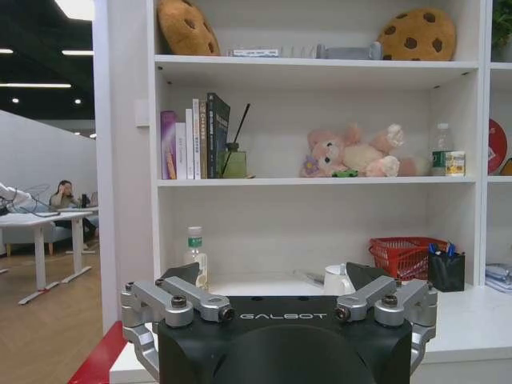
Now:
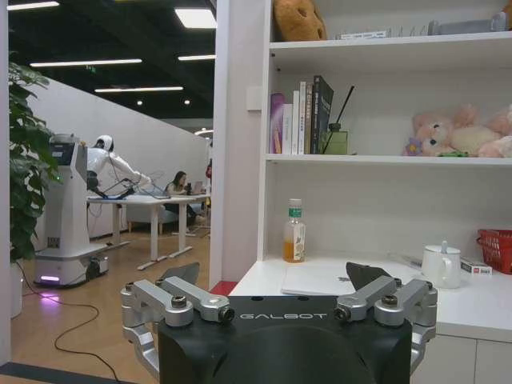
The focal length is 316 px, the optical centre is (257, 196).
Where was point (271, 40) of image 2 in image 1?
[157, 52]
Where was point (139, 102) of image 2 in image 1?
[15, 100]
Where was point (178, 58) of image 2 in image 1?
[63, 52]
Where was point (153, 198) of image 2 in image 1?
[35, 216]
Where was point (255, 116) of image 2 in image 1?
[145, 133]
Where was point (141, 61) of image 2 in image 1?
[12, 52]
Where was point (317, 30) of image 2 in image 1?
[207, 43]
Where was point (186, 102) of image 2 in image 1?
[77, 101]
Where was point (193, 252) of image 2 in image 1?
[92, 273]
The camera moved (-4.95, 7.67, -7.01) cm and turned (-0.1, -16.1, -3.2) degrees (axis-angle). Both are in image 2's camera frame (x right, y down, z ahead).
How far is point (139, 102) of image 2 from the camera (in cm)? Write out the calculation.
In image 1: (15, 100)
Lens distortion: small
Corrected for the turn = (15, 100) rotated by (0.1, 16.1, 3.2) degrees = (138, 104)
Shift in y = 104 - 102 = 2 px, too small to triangulate
Depth by eye ≈ 655.6 cm
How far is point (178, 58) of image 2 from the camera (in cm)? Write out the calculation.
In image 1: (63, 52)
Lens distortion: small
Corrected for the turn = (63, 52) rotated by (0.1, 16.1, 3.2) degrees = (177, 61)
Shift in y = 61 - 58 = 3 px, too small to triangulate
Depth by eye ≈ 603.4 cm
